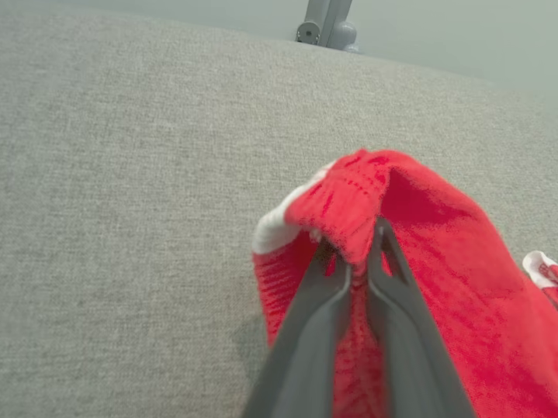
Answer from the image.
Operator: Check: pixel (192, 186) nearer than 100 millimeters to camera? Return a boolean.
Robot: false
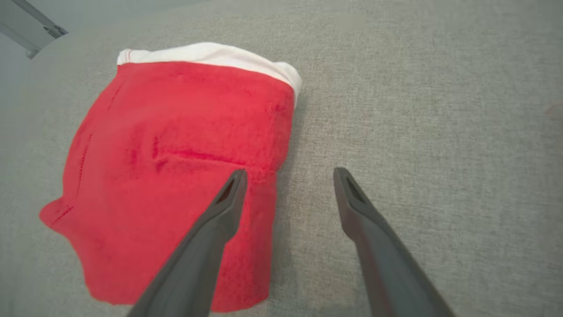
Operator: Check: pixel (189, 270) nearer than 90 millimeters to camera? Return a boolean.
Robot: true
